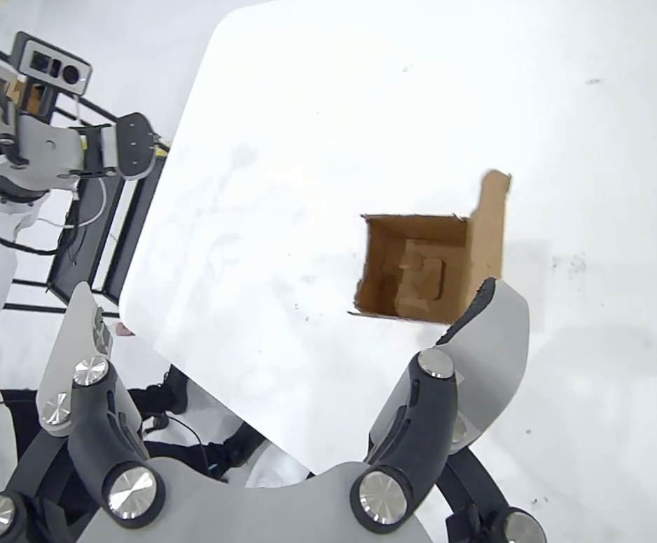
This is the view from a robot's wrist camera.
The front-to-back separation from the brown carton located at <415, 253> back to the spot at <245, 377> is 62 mm.
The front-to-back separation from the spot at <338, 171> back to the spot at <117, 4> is 1630 mm.
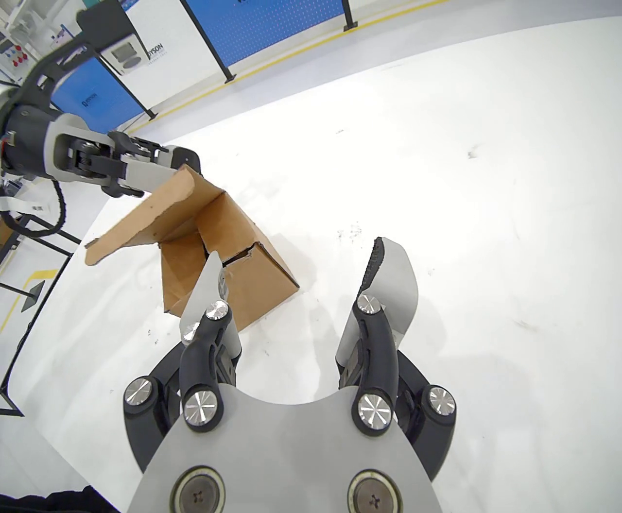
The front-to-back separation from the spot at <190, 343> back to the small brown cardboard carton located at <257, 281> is 109 mm.
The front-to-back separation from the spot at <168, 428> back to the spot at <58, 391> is 223 mm.
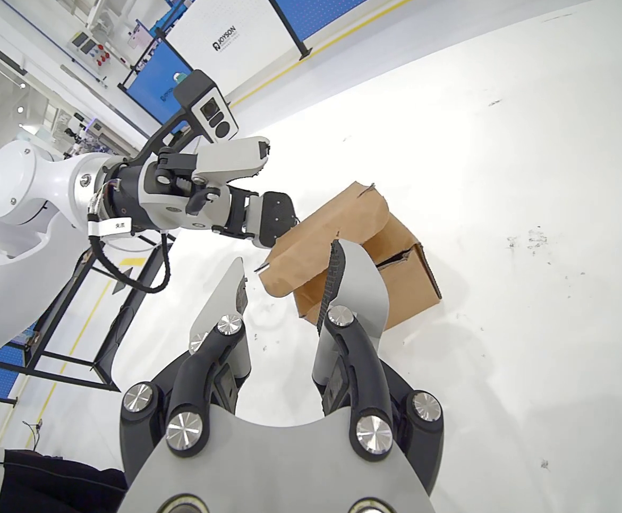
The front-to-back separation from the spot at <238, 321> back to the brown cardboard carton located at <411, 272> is 83 mm.
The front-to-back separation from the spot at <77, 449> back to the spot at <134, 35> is 1540 mm.
